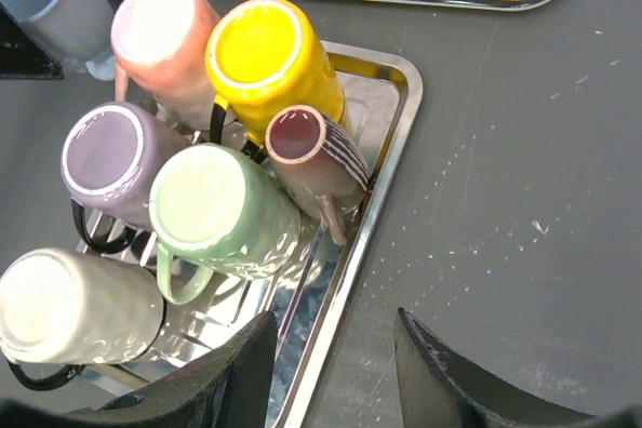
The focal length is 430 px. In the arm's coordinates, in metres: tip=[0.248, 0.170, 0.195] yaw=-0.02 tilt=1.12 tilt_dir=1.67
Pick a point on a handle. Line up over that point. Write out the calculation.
Handle: pixel (99, 243)
Where the gripper would land: (394, 344)
Offset right in the image: about -0.248 m
Offset up in the image: about 0.084 m
Image right, in the arm's axes = (cos(yaw), sin(yaw)) = (cos(-0.02), sin(-0.02)) = (1.000, -0.020)
Image up, in the arm's axes = (-sin(yaw), cos(yaw)) = (0.020, 1.000)
Move = offset right * image right + offset up * image up = -0.248 * (1.000, -0.020) + 0.084 * (0.020, 1.000) = (-0.246, 0.089) m
Target = tip + move = (0.248, 0.170) + (-0.246, 0.089) = (0.002, 0.259) m
Length of the move = sqrt((-0.246)^2 + 0.089^2) = 0.262 m
Lined up before the move (within 0.02 m)? 0.262 >= 0.02, so no
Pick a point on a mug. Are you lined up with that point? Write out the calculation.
Mug: pixel (219, 213)
Where the gripper would land: (394, 344)
Offset right in the image: about -0.101 m
Offset up in the image: about 0.079 m
Image right, in the arm's axes = (cos(yaw), sin(yaw)) = (cos(-0.02), sin(-0.02)) = (1.000, -0.020)
Image up, in the arm's axes = (-sin(yaw), cos(yaw)) = (0.020, 1.000)
Move = offset right * image right + offset up * image up = -0.101 * (1.000, -0.020) + 0.079 * (0.020, 1.000) = (-0.099, 0.081) m
Target = tip + move = (0.248, 0.170) + (-0.099, 0.081) = (0.149, 0.251) m
Length of the move = sqrt((-0.099)^2 + 0.081^2) = 0.128 m
Lined up (within 0.02 m)? 0.128 >= 0.02, so no
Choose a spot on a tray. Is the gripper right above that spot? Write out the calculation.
Tray: pixel (308, 292)
Where the gripper would land: (394, 344)
Offset right in the image: about -0.068 m
Offset up in the image: about 0.042 m
Image right, in the arm's axes = (cos(yaw), sin(yaw)) = (cos(-0.02), sin(-0.02)) = (1.000, -0.020)
Image up, in the arm's axes = (-sin(yaw), cos(yaw)) = (0.020, 1.000)
Move = offset right * image right + offset up * image up = -0.068 * (1.000, -0.020) + 0.042 * (0.020, 1.000) = (-0.067, 0.043) m
Target = tip + move = (0.248, 0.170) + (-0.067, 0.043) = (0.181, 0.213) m
Length of the move = sqrt((-0.067)^2 + 0.043^2) = 0.080 m
Lined up (within 0.02 m)? 0.080 >= 0.02, so no
